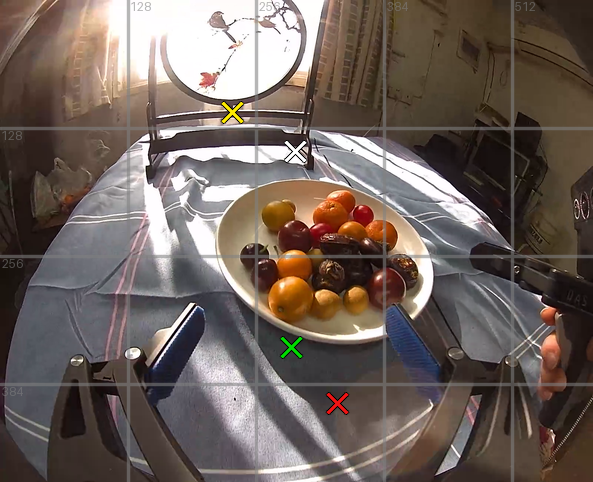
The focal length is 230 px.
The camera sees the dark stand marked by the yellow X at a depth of 16.0 inches.
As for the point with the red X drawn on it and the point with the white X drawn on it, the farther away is the point with the white X drawn on it.
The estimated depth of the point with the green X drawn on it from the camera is 7.2 inches.
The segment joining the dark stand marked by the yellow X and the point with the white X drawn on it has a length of 7.8 inches.
